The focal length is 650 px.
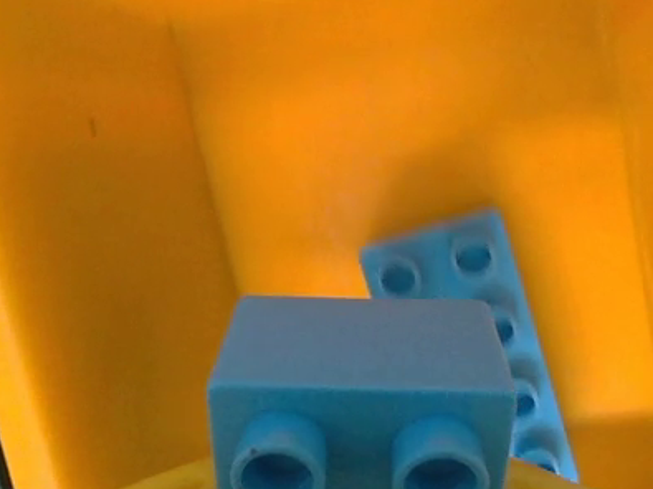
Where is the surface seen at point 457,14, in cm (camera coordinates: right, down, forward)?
(2.9, -5.1, 14.5)

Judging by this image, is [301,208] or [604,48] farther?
[301,208]

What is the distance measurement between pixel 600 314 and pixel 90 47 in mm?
122

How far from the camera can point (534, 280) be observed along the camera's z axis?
0.149 m

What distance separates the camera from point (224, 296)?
0.522 ft

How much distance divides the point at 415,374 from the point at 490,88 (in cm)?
9.4

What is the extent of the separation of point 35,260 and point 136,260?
28 mm

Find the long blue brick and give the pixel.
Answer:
(481, 289)

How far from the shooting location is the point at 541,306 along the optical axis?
0.491 feet

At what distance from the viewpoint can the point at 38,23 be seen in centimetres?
10.9

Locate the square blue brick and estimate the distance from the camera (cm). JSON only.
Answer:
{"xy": [361, 410], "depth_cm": 6.9}

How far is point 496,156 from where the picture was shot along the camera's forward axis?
0.483ft

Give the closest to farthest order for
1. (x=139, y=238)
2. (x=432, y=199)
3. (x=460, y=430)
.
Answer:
(x=460, y=430) → (x=139, y=238) → (x=432, y=199)

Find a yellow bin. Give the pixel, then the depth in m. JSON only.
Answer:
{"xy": [71, 194], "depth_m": 0.112}

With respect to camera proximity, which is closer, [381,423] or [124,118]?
[381,423]

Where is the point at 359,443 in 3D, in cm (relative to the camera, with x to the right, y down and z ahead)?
(0.4, 2.2, 7.0)

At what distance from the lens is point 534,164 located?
14.6cm

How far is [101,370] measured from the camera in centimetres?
11.2

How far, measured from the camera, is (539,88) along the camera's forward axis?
5.63 inches

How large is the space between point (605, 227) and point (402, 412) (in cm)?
9.6
